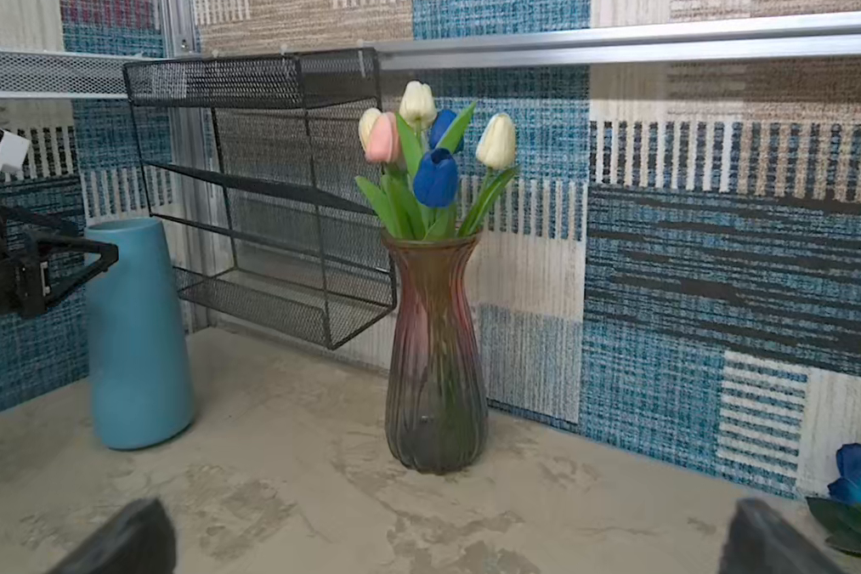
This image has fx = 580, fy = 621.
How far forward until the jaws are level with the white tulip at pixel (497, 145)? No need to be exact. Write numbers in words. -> Forty centimetres
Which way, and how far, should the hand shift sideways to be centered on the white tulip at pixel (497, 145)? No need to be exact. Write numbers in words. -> Right by five centimetres
